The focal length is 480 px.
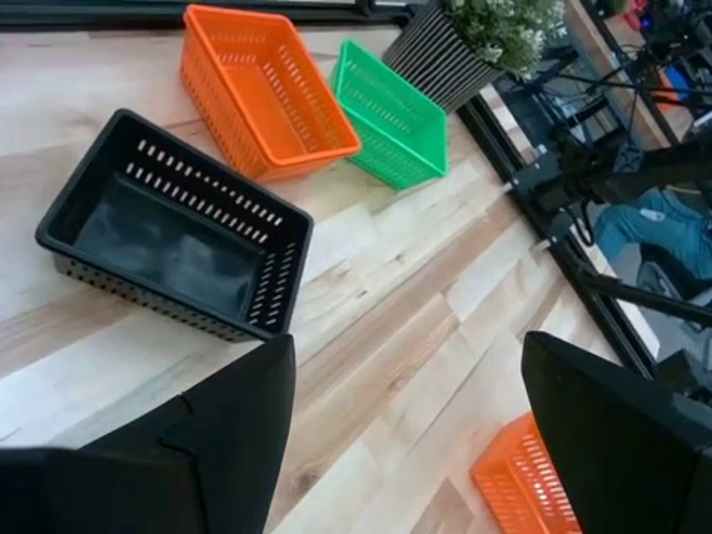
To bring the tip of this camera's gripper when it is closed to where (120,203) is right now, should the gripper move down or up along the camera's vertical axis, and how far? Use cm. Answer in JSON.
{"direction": "up", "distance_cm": 6.6}

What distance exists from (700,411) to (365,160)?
491 millimetres

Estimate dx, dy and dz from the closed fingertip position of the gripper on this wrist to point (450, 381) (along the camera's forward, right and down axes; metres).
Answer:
(0.391, 0.087, 0.100)

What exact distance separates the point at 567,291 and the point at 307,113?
51.3cm

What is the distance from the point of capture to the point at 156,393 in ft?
1.041

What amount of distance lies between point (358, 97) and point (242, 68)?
151 millimetres

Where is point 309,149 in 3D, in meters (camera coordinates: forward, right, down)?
(0.488, -0.047, -0.119)

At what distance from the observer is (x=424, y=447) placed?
0.440 metres

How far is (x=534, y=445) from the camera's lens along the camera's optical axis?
0.517 meters

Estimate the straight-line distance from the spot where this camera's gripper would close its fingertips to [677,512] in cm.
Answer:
5.8

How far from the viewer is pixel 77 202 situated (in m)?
0.297

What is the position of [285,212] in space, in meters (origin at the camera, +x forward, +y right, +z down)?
(0.379, -0.055, -0.042)

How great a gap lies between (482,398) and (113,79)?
1.534 feet

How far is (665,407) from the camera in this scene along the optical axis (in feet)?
0.224

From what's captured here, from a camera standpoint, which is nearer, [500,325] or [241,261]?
[241,261]

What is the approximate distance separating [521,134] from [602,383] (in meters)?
0.904

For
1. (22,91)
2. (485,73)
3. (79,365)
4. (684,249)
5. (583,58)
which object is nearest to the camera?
(79,365)

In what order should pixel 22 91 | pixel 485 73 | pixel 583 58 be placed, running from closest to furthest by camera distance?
1. pixel 22 91
2. pixel 485 73
3. pixel 583 58

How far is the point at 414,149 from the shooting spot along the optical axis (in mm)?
608

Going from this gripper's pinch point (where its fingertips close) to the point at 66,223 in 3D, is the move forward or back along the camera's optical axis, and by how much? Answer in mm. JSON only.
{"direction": "forward", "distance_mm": 180}

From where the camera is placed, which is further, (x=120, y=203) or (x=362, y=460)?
(x=362, y=460)

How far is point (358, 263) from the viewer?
0.488m

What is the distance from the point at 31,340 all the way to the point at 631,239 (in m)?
2.740

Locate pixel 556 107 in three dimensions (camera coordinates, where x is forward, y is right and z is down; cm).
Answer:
(290.9, 123.0, -97.5)

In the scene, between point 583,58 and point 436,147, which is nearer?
point 436,147

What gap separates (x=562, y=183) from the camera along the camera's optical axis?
28.72 inches

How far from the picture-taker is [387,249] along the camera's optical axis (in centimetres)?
52.5
